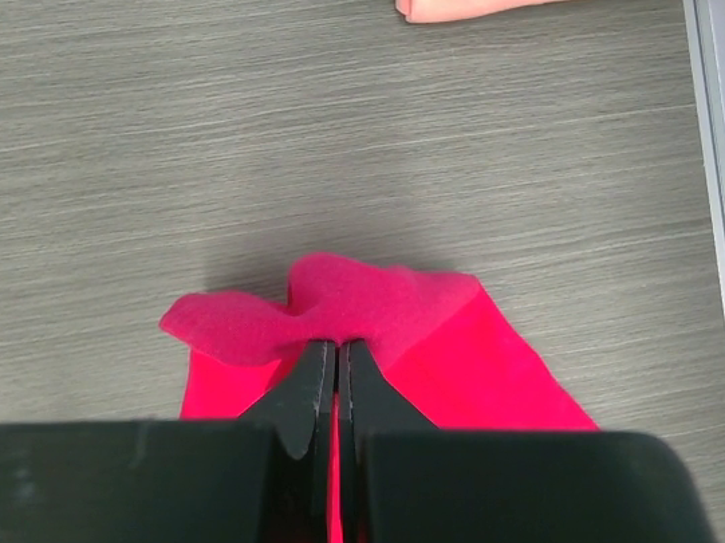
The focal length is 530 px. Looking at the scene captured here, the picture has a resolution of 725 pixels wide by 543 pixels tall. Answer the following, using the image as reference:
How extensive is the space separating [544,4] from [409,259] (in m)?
0.200

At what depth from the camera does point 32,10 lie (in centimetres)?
32.5

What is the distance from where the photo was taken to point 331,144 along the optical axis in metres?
0.345

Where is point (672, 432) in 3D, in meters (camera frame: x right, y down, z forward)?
(0.216, 0.112, 0.367)

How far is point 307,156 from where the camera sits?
0.343 meters

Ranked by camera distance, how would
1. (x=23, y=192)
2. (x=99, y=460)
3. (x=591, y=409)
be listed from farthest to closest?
(x=591, y=409) → (x=23, y=192) → (x=99, y=460)

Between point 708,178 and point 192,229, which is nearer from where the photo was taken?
point 192,229

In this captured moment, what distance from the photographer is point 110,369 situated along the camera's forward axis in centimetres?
32.3

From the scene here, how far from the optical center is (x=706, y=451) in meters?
0.370

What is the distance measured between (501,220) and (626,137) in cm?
10.8

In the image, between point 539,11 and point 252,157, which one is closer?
point 252,157

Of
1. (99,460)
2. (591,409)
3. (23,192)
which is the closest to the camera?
(99,460)

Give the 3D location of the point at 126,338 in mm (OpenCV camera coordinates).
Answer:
(-149, 42, 325)

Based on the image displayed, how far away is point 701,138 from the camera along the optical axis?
378 millimetres

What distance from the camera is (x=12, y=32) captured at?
1.061 ft

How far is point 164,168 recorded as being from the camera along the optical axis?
0.331 metres

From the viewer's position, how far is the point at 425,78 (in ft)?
1.161

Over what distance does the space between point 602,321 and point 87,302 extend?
0.340 meters

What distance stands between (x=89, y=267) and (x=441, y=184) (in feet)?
0.764

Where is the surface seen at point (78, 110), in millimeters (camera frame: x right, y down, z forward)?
(-180, -102, 326)

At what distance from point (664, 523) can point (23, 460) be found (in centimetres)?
4.0
